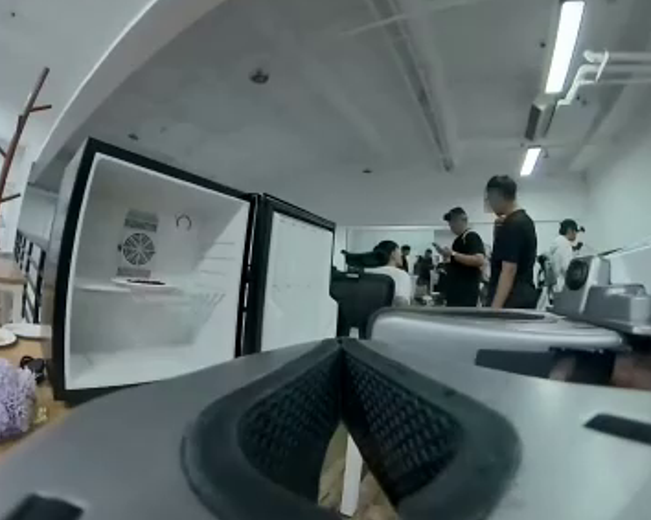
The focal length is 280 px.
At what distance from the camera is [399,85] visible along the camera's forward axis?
2.951m

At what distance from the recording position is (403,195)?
5.365m

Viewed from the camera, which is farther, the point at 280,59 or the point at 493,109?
the point at 493,109

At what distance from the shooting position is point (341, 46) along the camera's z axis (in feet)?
7.887

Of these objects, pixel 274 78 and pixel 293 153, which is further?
pixel 293 153

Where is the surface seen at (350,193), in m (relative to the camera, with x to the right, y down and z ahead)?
(0.518, -1.368, 5.607)

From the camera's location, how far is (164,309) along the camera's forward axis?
71.3cm

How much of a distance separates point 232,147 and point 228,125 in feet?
2.281

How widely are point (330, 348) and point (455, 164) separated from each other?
5857 millimetres

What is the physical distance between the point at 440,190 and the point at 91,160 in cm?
571.5

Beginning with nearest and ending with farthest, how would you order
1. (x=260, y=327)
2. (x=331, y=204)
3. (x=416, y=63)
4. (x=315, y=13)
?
(x=260, y=327), (x=315, y=13), (x=416, y=63), (x=331, y=204)

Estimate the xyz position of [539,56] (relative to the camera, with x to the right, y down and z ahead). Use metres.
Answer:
(2.417, -2.164, 2.067)

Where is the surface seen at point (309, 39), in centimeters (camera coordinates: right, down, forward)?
(-17.6, -227.4, 231.1)

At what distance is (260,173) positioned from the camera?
5404 millimetres

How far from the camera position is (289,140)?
441.6cm

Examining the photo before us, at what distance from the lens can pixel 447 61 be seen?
2.480m

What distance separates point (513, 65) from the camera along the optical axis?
2.315 metres

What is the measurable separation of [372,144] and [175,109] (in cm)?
325.8

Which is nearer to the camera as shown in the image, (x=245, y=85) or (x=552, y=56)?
(x=552, y=56)

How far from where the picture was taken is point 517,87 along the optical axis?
2668 millimetres

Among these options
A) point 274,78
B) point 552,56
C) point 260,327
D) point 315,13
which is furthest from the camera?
point 274,78

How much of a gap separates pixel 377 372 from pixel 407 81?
11.969 ft

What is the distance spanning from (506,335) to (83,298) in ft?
2.526
